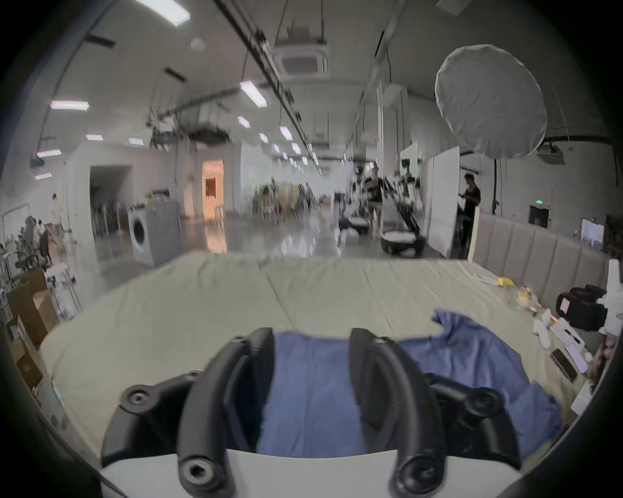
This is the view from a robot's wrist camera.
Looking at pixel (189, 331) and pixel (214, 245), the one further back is pixel (214, 245).
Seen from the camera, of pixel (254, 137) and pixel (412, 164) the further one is pixel (254, 137).
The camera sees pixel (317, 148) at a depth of 7.00 m.
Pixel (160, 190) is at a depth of 5.30 m.
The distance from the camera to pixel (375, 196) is 3.94 m.
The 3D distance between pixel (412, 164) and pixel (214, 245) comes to 4.53 m.
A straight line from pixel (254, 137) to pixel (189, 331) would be 8.34 m long.
